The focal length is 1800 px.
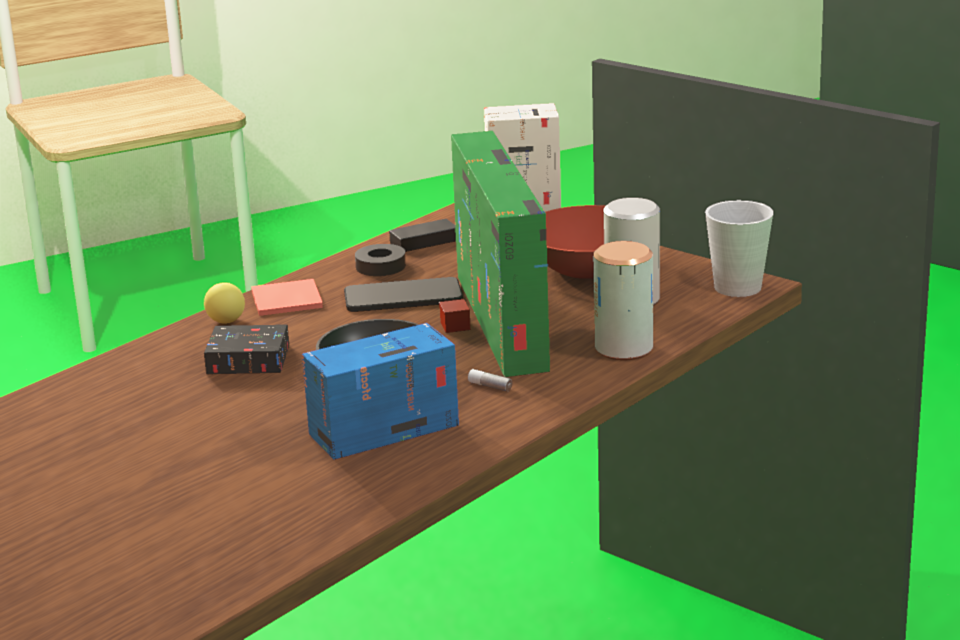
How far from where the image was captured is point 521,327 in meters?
1.98

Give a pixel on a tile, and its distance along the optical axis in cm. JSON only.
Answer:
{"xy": [286, 297], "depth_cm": 222.0}

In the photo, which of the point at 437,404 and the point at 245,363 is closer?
the point at 437,404

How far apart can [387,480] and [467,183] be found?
455mm

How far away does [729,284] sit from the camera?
2178mm

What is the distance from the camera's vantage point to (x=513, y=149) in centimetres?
233.8

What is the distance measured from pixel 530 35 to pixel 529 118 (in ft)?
8.38

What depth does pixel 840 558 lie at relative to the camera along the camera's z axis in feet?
8.89

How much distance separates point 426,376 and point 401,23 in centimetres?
290.2

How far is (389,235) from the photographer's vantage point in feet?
7.83

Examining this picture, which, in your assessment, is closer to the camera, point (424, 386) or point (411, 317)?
point (424, 386)

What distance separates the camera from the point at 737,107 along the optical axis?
100.75 inches

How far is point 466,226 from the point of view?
2.15 metres

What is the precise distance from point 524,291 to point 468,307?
0.17 m

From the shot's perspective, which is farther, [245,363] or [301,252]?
[301,252]

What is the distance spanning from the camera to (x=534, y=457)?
187.3 centimetres

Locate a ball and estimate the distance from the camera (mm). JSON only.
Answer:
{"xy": [224, 303], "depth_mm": 2143}

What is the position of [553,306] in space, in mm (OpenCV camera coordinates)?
(89, -16, 2179)

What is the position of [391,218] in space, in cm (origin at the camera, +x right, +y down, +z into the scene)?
(-22.5, -25.8, 456.1)
